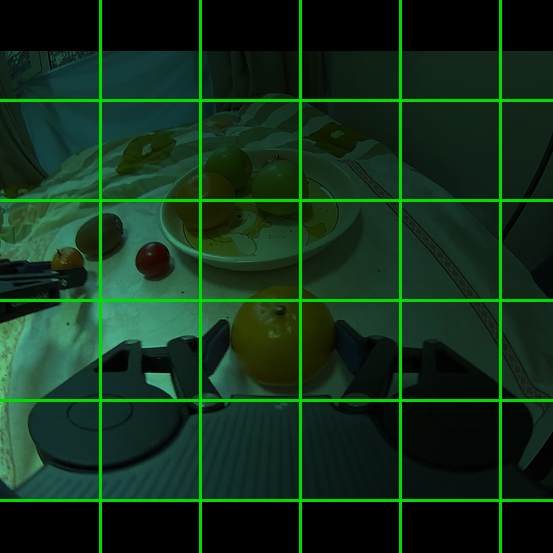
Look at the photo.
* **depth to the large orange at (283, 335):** 4.5 inches
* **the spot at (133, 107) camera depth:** 41.9 inches
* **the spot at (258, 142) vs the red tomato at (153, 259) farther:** the spot at (258, 142)
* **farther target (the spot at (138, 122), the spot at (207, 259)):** the spot at (138, 122)
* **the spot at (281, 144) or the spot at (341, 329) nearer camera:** the spot at (341, 329)
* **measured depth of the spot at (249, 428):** 1.9 inches
